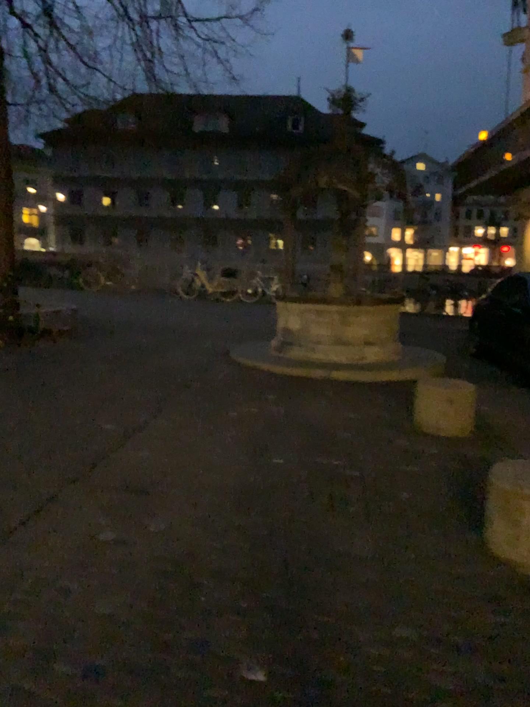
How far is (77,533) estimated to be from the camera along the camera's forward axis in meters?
2.83

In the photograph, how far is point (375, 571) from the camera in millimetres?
2607

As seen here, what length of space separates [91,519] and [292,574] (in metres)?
1.09

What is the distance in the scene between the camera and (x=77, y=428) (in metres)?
4.49

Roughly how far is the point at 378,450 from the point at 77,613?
2681 mm

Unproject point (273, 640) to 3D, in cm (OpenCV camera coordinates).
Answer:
(3, 104, 208)

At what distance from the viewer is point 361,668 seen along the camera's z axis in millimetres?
1963

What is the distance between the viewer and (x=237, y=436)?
454 centimetres

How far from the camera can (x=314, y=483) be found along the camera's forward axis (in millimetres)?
3664

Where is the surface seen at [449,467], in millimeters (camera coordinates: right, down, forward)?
(1283, 834, 4078)

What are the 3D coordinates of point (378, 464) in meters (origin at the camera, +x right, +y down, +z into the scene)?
(0.79, 0.81, 4.07)

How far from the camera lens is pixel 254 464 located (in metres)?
3.96

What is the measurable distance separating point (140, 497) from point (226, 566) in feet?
2.93

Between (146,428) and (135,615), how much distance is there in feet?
8.17

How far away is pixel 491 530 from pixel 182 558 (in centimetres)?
143

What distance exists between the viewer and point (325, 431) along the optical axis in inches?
189

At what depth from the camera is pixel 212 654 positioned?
200 centimetres
